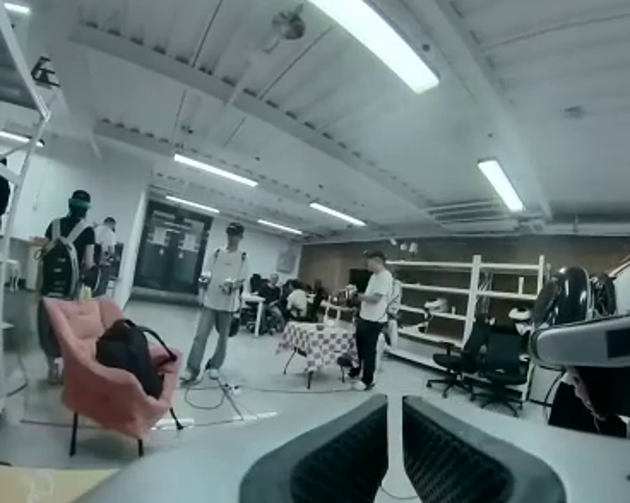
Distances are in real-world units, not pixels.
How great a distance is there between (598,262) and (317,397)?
13.388ft

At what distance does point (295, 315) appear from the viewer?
16.601ft

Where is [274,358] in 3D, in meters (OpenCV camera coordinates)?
(-0.621, 1.520, 3.625)

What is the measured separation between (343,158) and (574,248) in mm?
3500

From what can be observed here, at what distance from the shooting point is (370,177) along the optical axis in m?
3.294

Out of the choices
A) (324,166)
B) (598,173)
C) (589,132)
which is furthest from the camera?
(324,166)

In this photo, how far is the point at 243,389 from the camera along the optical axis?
2.484m

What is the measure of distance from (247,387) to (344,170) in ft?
9.807

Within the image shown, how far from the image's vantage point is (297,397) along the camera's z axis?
8.053ft

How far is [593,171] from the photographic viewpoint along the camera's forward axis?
1694mm

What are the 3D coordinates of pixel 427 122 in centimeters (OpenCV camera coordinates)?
(100.2, -125.6, 217.1)

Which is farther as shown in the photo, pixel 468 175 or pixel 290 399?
pixel 468 175

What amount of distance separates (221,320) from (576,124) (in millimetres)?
3827

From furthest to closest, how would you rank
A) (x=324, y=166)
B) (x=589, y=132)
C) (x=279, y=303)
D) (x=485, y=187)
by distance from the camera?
(x=279, y=303), (x=324, y=166), (x=485, y=187), (x=589, y=132)

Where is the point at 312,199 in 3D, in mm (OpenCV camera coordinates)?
(-63, -993, 4974)

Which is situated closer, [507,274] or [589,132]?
[589,132]

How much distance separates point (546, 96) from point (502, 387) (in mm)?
3389

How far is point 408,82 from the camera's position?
1.402 metres

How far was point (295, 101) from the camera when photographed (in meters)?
2.439

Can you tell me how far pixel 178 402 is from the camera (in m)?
1.984

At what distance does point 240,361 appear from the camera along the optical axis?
10.841 feet

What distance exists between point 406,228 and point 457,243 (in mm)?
1048

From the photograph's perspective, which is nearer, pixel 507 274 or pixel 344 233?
pixel 507 274
